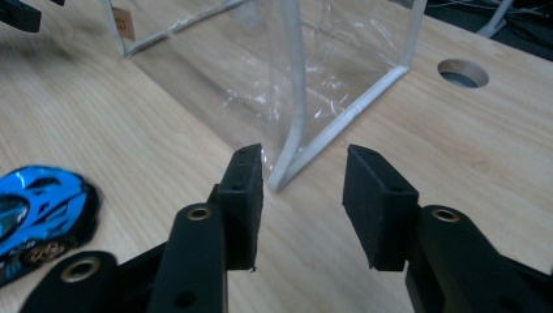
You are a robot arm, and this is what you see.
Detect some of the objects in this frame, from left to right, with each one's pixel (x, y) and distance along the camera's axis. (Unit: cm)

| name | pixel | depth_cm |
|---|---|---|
| blue toy car | [46, 211] | 17.8 |
| clear plastic box | [218, 38] | 33.7 |

